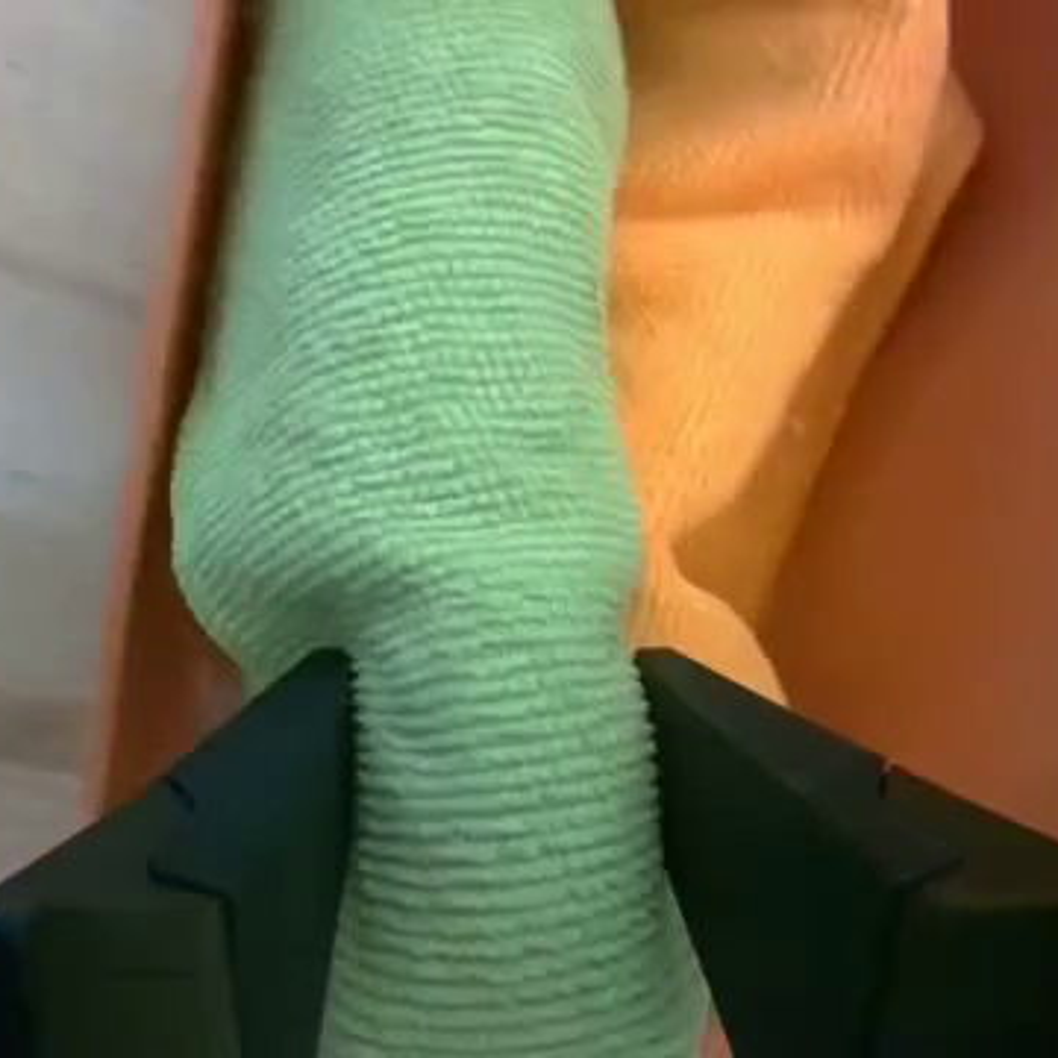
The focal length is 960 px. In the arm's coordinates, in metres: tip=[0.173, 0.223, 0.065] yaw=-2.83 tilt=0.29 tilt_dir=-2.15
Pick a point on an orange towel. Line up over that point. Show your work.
Orange towel: at (803, 127)
Spot straight below the gripper: (518, 694)
Gap right in the image ≈ 0.059 m
Gap up in the image ≈ 0.073 m
Image right, in the arm's axes = (cos(yaw), sin(yaw)) = (cos(-2.83), sin(-2.83)) = (-0.952, -0.307)
Image up, in the arm's axes = (-sin(yaw), cos(yaw)) = (0.307, -0.952)
Move = gap right · image right + gap up · image up = 0.059 · (-0.952, -0.307) + 0.073 · (0.307, -0.952) = (-0.034, -0.088) m
Goal = tip + move = (0.173, 0.223) + (-0.034, -0.088) = (0.139, 0.135) m
Distance to move = √((-0.034)² + (-0.088)²) = 0.094 m
Lined up before moving (within 0.02 m)? 0.094 ≥ 0.02, so no
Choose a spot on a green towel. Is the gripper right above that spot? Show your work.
Green towel: at (407, 509)
Spot straight below the gripper: (518, 694)
Gap right in the image ≈ -0.014 m
Gap up in the image ≈ 0.023 m
Image right, in the arm's axes = (cos(yaw), sin(yaw)) = (cos(-2.83), sin(-2.83)) = (-0.952, -0.307)
Image up, in the arm's axes = (-sin(yaw), cos(yaw)) = (0.307, -0.952)
Move = gap right · image right + gap up · image up = -0.014 · (-0.952, -0.307) + 0.023 · (0.307, -0.952) = (0.020, -0.018) m
Goal = tip + move = (0.173, 0.223) + (0.020, -0.018) = (0.193, 0.205) m
Distance to move = √(0.020² + (-0.018)²) = 0.027 m
Lined up (within 0.02 m)? 0.027 ≥ 0.02, so no
